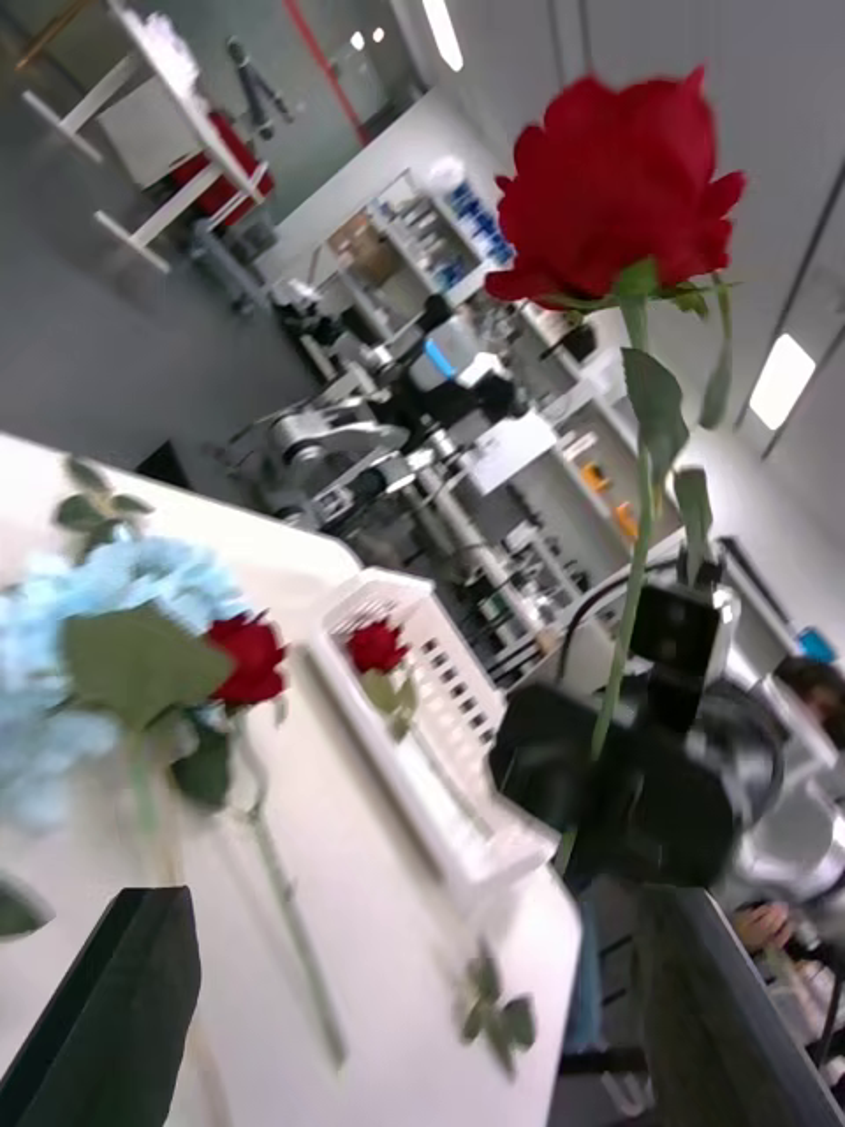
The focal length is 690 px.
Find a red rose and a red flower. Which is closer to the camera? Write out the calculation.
Red rose: pixel (379, 647), depth ≈ 84.4 cm
Red flower: pixel (256, 652), depth ≈ 49.8 cm
Comparison: 49.8 < 84.4
Answer: red flower
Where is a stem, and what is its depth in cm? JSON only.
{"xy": [282, 890], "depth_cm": 51.0}
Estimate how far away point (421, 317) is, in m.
2.434
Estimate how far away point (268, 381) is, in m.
4.951
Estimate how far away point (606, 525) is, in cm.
592.4
